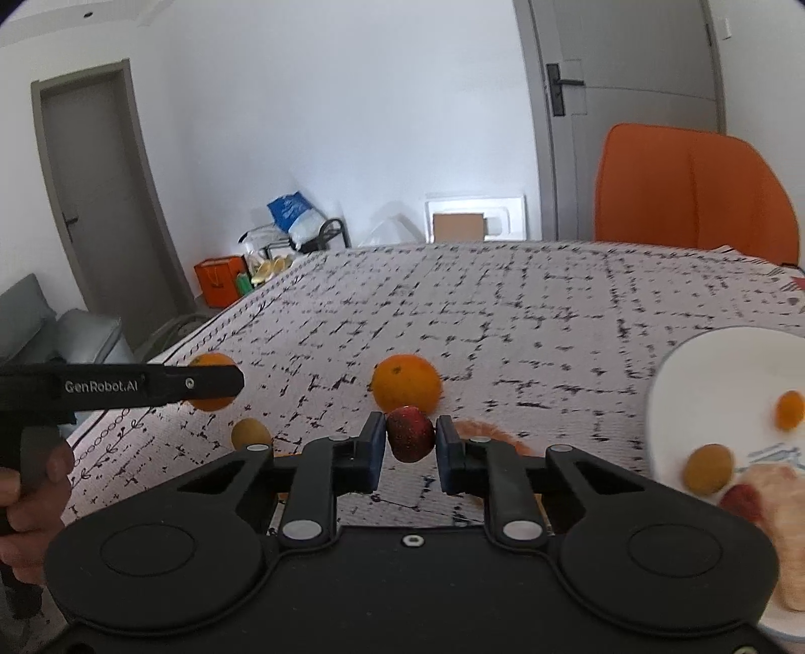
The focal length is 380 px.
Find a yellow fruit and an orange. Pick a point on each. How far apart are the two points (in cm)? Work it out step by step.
Yellow fruit: pixel (250, 432), depth ~ 21.1 cm
Orange: pixel (403, 380), depth ~ 21.6 cm
Difference in the image plane ~ 10.1 cm
Depth difference = 21.6 - 21.1 = 0.5 cm
Distance = sqrt(difference in the image plane**2 + depth difference**2) = sqrt(10.1**2 + 0.5**2) = 10.1 cm
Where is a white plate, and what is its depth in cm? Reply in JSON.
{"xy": [717, 389], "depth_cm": 16.6}
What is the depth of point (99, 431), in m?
0.25
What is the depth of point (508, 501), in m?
0.07
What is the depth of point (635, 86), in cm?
107.5
